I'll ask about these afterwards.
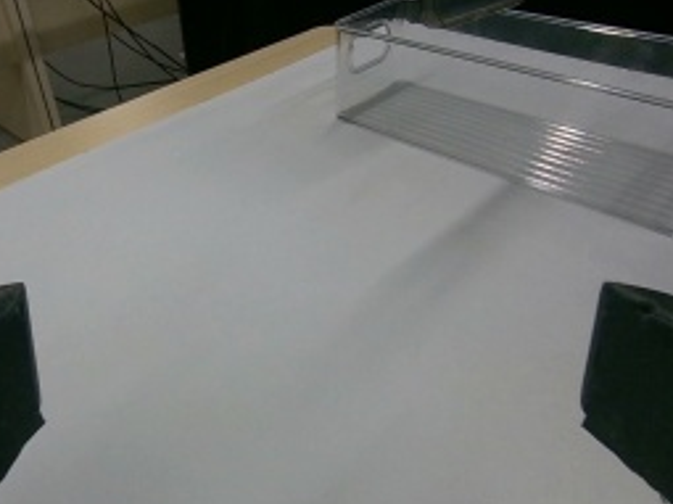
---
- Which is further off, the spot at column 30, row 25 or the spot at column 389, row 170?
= spot at column 30, row 25
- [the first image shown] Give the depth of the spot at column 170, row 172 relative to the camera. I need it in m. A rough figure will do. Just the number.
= 0.40
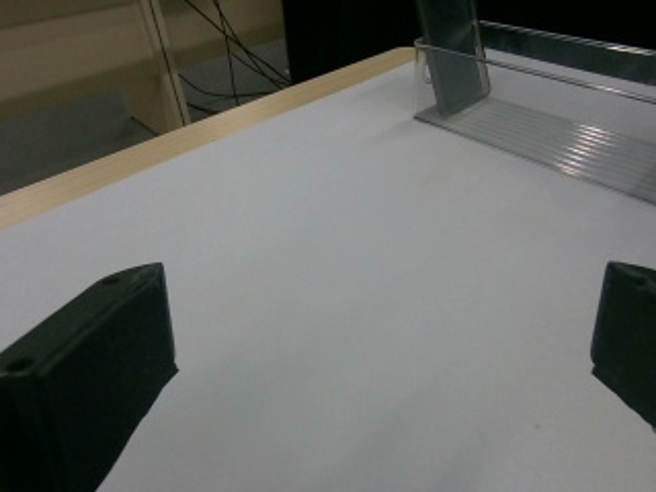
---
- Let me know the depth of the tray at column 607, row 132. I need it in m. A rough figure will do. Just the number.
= 0.36
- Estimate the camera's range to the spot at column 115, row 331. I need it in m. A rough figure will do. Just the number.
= 0.07
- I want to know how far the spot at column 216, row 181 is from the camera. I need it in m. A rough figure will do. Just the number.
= 0.38
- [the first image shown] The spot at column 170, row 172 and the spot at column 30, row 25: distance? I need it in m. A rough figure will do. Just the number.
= 1.39
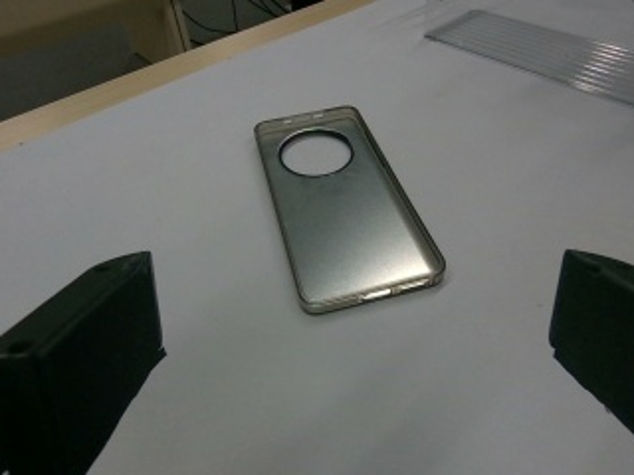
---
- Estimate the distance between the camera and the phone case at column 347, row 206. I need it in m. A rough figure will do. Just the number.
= 0.27
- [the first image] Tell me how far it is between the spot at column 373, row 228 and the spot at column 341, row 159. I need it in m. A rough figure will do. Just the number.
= 0.08
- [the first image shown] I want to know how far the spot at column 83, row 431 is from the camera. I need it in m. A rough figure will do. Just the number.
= 0.23
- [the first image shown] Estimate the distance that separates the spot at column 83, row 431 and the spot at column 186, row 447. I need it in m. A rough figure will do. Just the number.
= 0.05
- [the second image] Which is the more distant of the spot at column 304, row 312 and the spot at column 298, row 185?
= spot at column 298, row 185
